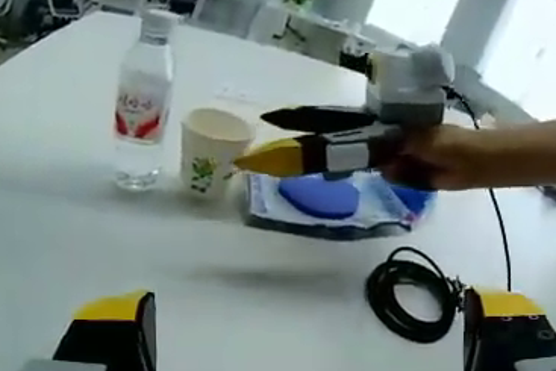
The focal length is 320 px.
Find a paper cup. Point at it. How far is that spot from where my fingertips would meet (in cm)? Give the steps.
Where the fingertips would meet: pixel (293, 283), depth: about 12.4 cm
Paper cup: pixel (202, 150), depth: about 29.3 cm
Ahead = object depth - fingertip depth = 29.3 - 12.4 = 16.9 cm
Right of the fingertips: about -8.9 cm
Down from the fingertips: about -5.9 cm
Total distance = sqrt(ahead^2 + right^2 + down^2) = sqrt(16.9^2 + (-8.9)^2 + (-5.9)^2) = 20.0 cm
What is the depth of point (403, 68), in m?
0.25
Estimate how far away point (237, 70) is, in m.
0.75
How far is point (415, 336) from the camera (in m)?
0.26
